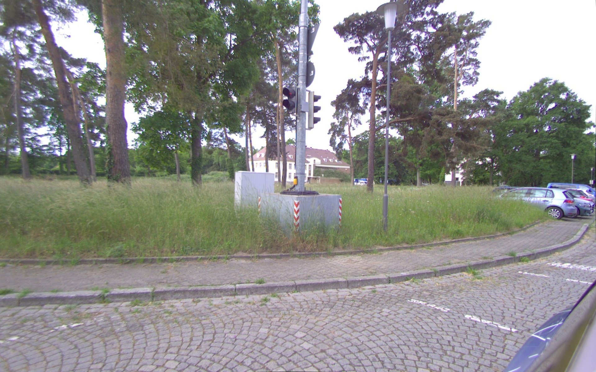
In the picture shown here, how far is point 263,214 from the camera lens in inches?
255

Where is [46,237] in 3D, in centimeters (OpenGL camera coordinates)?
(-449, -96, -560)

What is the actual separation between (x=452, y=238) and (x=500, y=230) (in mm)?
2434

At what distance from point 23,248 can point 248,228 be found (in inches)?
149

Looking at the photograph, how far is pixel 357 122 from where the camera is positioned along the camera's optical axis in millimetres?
73566

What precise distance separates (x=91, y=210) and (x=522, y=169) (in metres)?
89.1

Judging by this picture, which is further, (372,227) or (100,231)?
(372,227)

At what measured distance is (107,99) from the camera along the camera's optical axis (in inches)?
384

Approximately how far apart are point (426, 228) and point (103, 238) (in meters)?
6.95

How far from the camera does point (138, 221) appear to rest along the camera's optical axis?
6023 mm

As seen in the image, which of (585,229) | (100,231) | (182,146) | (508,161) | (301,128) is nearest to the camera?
(100,231)

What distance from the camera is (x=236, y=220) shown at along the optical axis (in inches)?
256

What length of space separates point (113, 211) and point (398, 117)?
60.1 ft

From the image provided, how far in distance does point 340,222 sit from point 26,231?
618 cm

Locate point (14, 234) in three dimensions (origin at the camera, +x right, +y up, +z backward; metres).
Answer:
(-5.02, -0.90, -5.53)

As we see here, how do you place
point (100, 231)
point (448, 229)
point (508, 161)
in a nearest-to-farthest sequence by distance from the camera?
point (100, 231) → point (448, 229) → point (508, 161)

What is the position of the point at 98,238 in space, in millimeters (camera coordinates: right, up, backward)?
(-3554, -987, -5609)

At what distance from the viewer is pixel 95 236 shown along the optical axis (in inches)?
222

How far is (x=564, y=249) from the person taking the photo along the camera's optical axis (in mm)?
7505

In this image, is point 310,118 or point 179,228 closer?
point 179,228

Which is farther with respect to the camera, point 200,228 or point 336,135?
point 336,135

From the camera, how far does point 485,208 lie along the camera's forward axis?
9.48 m

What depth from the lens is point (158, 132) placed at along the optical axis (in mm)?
17172
